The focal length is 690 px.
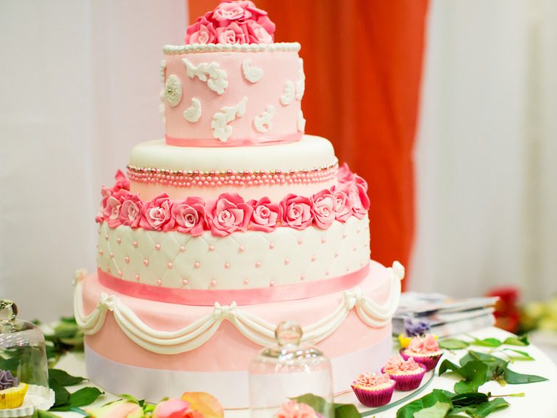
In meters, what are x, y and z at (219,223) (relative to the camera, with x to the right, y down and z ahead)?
(-0.17, 0.04, 2.05)

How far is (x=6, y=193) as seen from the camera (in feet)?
9.56

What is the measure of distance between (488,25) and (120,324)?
2658mm

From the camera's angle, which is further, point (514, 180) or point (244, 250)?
point (514, 180)

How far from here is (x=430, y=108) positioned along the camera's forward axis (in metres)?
3.76

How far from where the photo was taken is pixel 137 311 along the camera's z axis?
6.91ft

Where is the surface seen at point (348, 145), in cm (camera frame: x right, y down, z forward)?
(38, -34, 369)

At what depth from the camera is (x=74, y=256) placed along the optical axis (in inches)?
122

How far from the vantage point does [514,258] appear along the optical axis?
399 centimetres

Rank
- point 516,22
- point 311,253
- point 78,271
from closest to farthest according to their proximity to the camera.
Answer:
1. point 311,253
2. point 78,271
3. point 516,22

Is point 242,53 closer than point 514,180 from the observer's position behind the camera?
Yes

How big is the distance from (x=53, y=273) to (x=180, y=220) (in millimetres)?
1238

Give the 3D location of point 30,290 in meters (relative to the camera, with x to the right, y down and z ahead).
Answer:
(-1.07, 0.35, 3.04)

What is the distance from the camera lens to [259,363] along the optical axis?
5.90 ft

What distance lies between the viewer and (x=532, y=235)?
4.06m

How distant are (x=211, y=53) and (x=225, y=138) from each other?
267mm

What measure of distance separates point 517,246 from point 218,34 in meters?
2.49

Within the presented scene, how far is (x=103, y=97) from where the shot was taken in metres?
3.09

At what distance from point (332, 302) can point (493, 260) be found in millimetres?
2167

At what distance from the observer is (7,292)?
9.80 feet

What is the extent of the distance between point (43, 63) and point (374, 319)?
1749 millimetres

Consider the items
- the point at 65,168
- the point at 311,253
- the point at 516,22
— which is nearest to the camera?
the point at 311,253

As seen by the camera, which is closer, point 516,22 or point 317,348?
point 317,348
